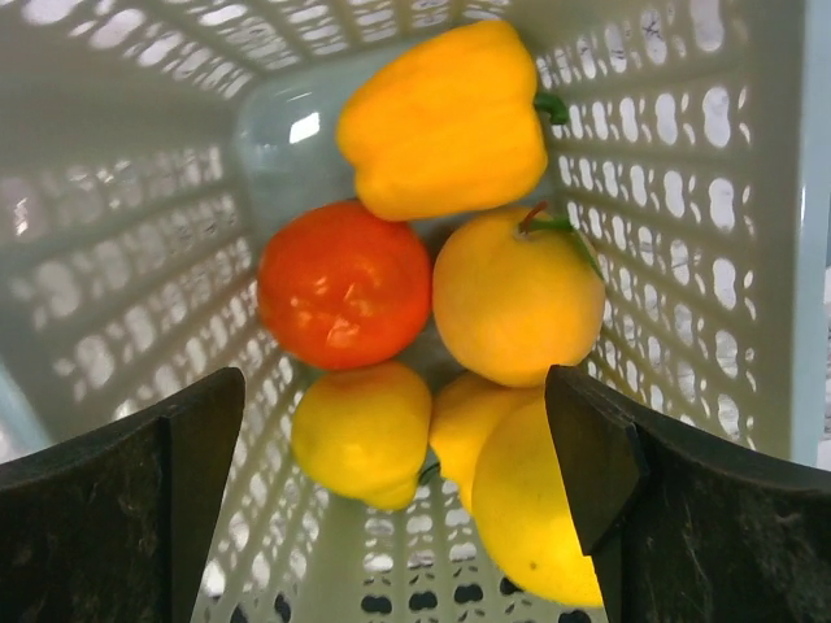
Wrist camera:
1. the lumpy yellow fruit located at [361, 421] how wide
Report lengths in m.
roughly 0.064 meters
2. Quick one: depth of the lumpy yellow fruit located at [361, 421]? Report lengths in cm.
roughly 23.3 centimeters
